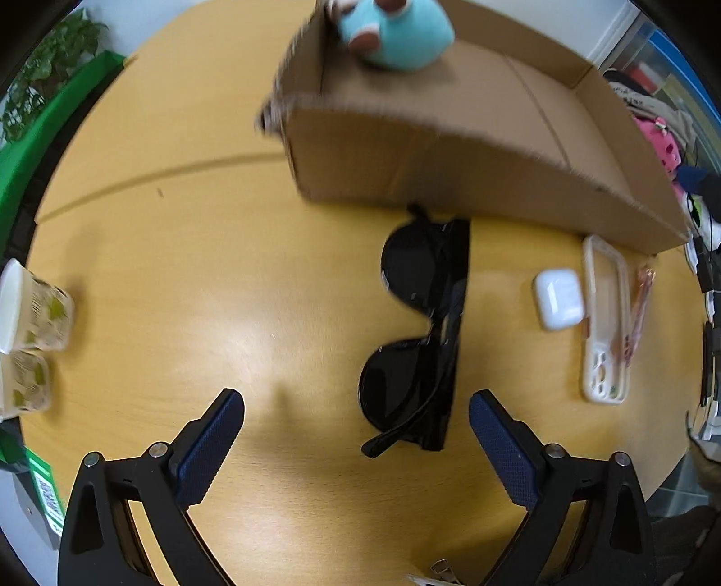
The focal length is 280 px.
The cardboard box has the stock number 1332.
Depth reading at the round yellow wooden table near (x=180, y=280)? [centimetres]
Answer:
15.1 centimetres
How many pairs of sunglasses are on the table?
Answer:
There is one pair of sunglasses on the table.
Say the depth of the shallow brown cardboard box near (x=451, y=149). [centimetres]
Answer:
9.5 centimetres
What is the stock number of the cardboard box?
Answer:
The stock number of the cardboard box is 1332.
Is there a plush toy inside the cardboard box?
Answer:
Yes, there is a plush toy in the cardboard box.
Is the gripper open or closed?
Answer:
It is open.
